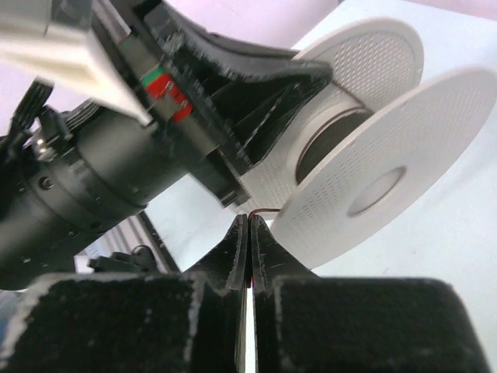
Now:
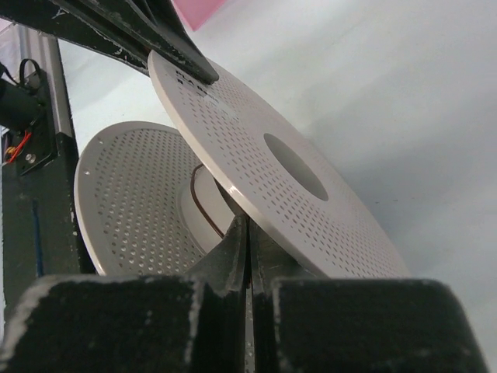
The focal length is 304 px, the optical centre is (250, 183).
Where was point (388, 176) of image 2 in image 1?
out of view
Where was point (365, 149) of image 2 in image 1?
out of view
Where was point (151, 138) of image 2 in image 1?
hidden
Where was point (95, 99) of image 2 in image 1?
hidden
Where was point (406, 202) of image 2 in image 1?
out of view
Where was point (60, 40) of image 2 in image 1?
[151, 216]
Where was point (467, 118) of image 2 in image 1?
out of view
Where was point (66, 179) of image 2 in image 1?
hidden
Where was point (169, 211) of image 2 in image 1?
out of view
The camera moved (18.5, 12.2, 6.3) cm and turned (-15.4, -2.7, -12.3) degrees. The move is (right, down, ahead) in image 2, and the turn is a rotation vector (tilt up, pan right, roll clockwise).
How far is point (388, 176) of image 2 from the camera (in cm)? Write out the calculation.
Same point in image 1: out of view, so can't triangulate
Depth by eye ≈ 27.8 cm
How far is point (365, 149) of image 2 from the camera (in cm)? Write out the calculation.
Same point in image 1: out of view, so can't triangulate
Depth by eye ≈ 29.3 cm
